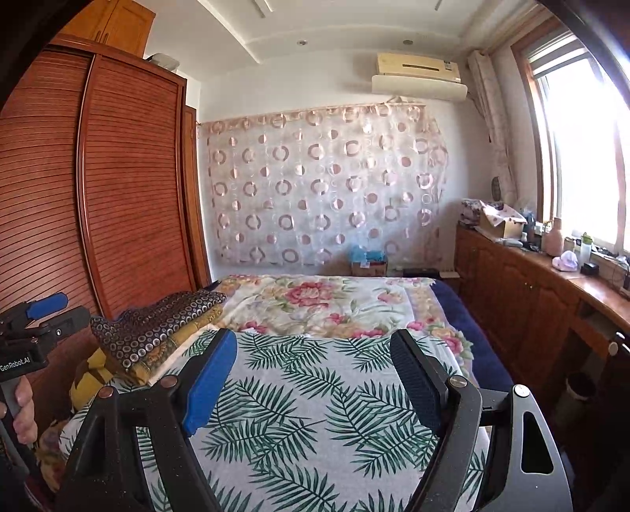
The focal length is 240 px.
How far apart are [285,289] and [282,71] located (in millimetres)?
2010

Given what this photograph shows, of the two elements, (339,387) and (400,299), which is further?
(400,299)

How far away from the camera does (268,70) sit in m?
1.738

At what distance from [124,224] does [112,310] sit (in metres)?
0.357

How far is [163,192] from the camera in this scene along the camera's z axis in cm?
103.1

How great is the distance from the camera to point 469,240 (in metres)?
1.748

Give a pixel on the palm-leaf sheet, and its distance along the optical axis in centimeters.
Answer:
(299, 413), 29.1 centimeters

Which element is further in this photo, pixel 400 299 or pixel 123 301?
pixel 400 299

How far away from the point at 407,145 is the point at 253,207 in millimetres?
1509

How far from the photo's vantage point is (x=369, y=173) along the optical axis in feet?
6.438

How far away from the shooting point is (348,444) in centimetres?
23.5

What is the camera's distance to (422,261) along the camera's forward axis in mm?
2118

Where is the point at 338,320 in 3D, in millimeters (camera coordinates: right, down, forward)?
(106, 229, 1040)

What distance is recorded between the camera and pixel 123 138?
683mm

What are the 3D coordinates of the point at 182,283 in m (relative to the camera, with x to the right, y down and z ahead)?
(-0.740, 0.090, 1.218)

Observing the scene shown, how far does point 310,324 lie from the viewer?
40.01 inches

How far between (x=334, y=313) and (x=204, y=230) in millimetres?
1774

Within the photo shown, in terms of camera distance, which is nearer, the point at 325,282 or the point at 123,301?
the point at 123,301
